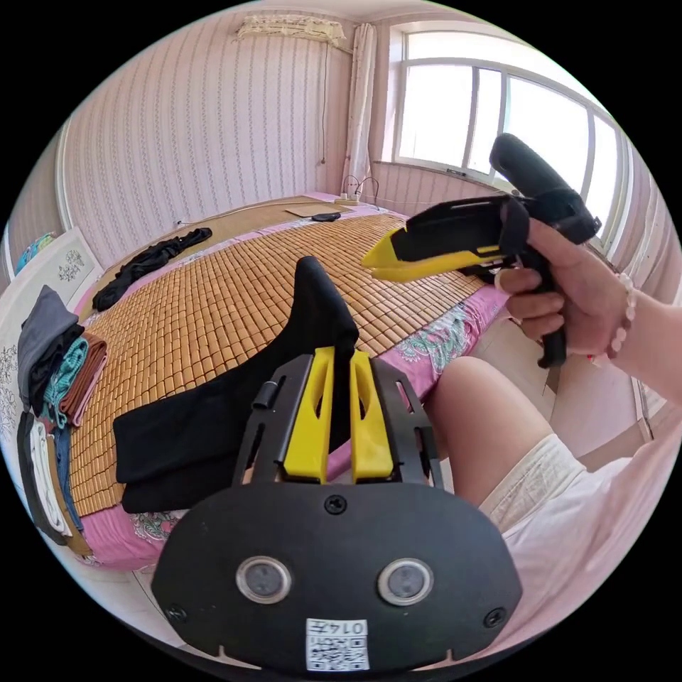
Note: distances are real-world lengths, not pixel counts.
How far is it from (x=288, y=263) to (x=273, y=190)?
1831 mm

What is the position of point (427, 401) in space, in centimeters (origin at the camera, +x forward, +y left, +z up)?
(47.9, -21.8, -14.0)

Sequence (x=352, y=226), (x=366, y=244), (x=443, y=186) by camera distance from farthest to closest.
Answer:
(x=443, y=186), (x=352, y=226), (x=366, y=244)

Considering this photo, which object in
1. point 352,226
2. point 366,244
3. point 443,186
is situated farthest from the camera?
point 443,186

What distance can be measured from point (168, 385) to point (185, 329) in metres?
0.201

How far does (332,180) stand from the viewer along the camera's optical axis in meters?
2.023

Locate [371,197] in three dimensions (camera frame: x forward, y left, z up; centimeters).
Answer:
(204.8, -36.1, 186.0)

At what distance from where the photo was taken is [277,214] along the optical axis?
4.206 ft

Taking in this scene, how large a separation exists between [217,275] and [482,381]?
0.947 meters

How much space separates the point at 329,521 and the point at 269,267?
818 millimetres

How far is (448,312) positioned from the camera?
57.1 cm

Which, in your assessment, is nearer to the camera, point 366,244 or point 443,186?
point 366,244

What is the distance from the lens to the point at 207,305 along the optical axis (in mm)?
566

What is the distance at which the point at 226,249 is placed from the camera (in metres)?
0.870

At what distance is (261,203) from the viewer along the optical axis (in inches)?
64.86

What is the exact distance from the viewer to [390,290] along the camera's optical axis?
627mm

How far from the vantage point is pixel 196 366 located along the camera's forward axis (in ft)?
1.341

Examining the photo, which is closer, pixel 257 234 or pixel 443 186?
pixel 257 234

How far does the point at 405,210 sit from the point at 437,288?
5.977ft

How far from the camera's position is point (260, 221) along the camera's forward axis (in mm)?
1184

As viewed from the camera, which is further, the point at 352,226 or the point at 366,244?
the point at 352,226

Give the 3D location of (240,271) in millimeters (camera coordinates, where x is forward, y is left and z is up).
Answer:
(706, 410, 304)

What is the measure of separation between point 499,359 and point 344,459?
1.512 m
